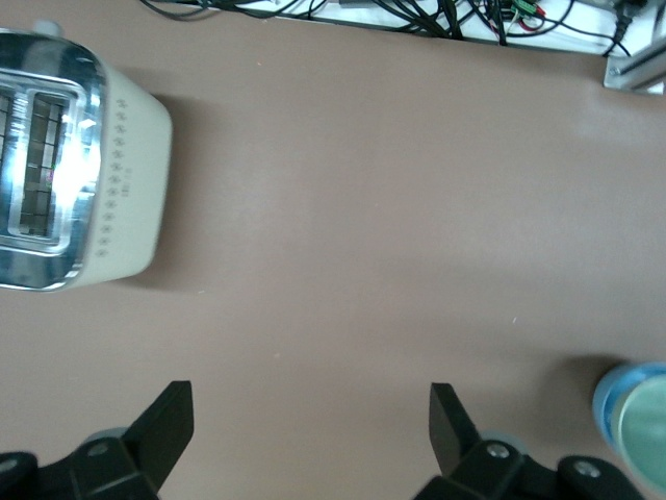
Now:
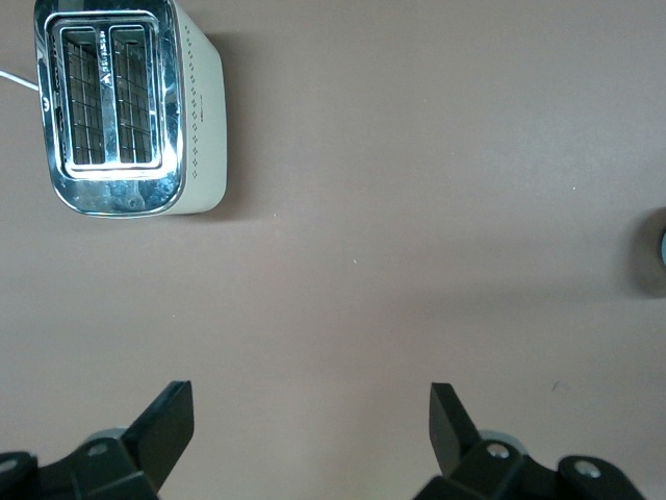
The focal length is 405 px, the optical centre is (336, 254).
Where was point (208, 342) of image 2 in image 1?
[108, 414]
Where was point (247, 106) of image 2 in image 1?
[192, 175]
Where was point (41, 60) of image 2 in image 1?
out of view
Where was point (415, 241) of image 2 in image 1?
[345, 345]
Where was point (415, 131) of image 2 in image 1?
[363, 231]
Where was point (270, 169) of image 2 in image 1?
[205, 243]
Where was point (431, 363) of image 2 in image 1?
[343, 476]
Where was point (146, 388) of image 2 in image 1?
hidden
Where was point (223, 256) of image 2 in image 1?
[140, 326]
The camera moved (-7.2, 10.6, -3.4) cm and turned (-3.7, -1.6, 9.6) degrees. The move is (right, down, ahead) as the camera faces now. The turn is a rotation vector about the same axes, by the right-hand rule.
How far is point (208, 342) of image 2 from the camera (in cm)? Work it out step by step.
In image 1: (108, 414)
Lens distortion: small
With the camera's turn undone = (108, 414) rotated by (3.7, 1.6, -9.6) degrees = (155, 416)
Disparity in y = 416 − 342 = 74 px
Pixels from centre = 416 − 254 = 162 px
Depth = (focal length × move down − pixels from centre × move ahead) / disparity = (405 × 10.6 − 162 × (-3.4)) / 74 = (4293 − (-550.8)) / 74 = 4843.8 / 74 = 65.5 cm
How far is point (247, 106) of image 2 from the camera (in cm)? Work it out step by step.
In image 1: (192, 175)
Lens distortion: small
With the camera's turn undone = (192, 175) rotated by (3.7, 1.6, -9.6) degrees = (189, 173)
Disparity in y = 173 − 106 = 67 px
Pixels from centre = 173 − 254 = -81 px
Depth = (focal length × move down − pixels from centre × move ahead) / disparity = (405 × 10.6 − (-81) × (-3.4)) / 67 = (4293 − 275.4) / 67 = 4017.6 / 67 = 60.0 cm
